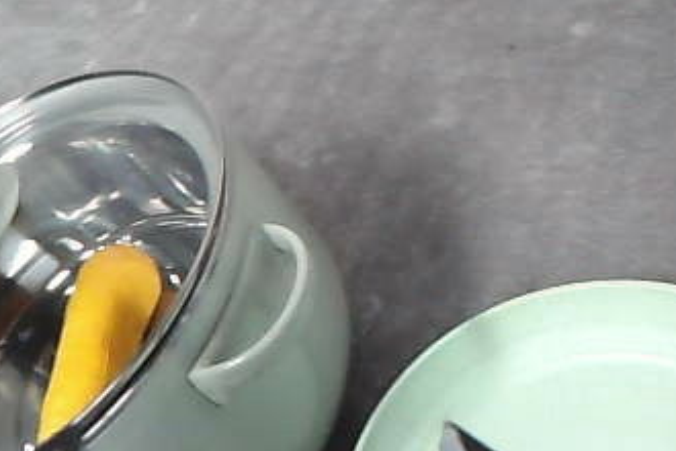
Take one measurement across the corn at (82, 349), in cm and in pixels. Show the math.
Actual span ≈ 10.0 cm
Endpoints: (39, 413), (147, 254)
Apparent span = sqrt((147 - 39)^2 + (413 - 254)^2) = 192 px
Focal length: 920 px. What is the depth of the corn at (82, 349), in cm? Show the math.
Distance = focal length * actual span / apparent span = 920 * 10.0 / 192 = 47.9 cm
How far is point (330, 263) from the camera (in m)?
0.441
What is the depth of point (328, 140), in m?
0.575
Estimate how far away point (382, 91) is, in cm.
57.6
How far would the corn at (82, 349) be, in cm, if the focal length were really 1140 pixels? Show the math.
Distance = focal length * actual span / apparent span = 1140 * 10.0 / 192 = 59.4 cm
